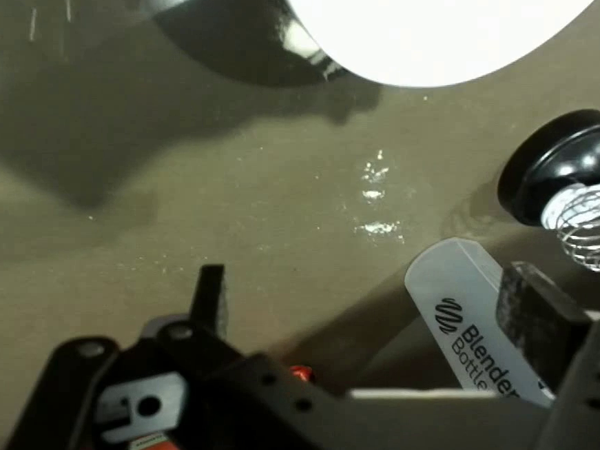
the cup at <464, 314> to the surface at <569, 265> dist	0.212 m
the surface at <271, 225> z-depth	0.346 m
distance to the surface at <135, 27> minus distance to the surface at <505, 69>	-0.095 m
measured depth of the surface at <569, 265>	0.522 m
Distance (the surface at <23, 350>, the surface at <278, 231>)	0.199 m
